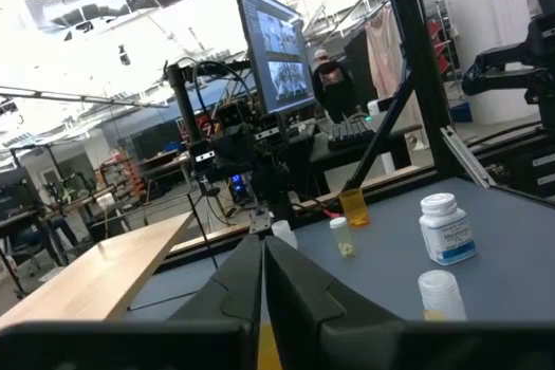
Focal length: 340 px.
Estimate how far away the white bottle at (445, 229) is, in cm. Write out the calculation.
Actual size ≈ 8.9 cm
Opposite edges: (436, 195), (455, 262)
Apparent size = √((455 - 436)² + (262 - 195)²) = 70 px
Depth = focal length · actual size / apparent size = 340 · 8.9 / 70 = 43.2 cm
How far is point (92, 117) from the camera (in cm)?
409.8
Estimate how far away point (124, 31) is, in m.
3.848
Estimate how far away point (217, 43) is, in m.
3.921
